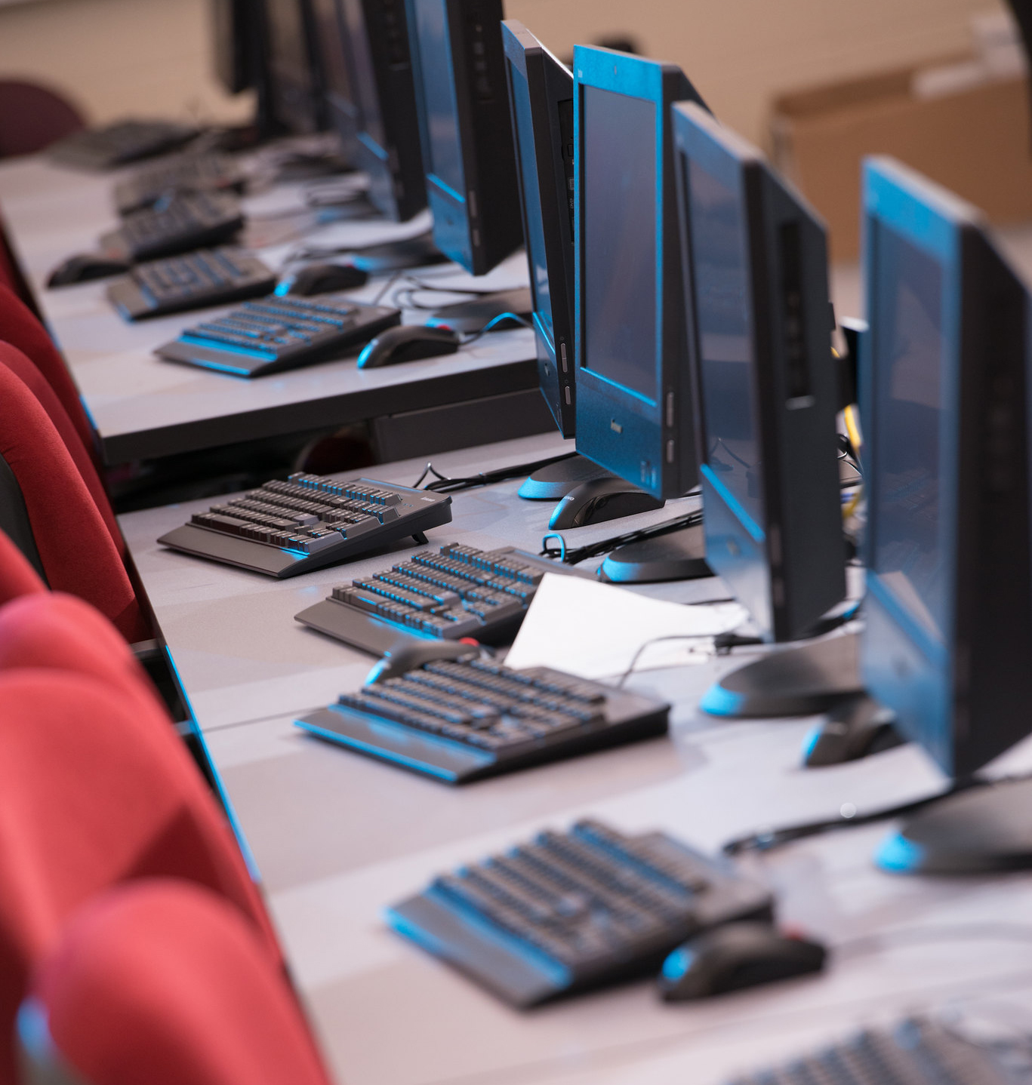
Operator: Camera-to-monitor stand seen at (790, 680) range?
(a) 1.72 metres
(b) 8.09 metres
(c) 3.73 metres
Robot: (a)
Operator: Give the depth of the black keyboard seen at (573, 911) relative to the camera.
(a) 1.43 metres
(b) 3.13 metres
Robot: (a)
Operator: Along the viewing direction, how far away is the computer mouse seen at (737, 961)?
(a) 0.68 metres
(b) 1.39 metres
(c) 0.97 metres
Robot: (b)
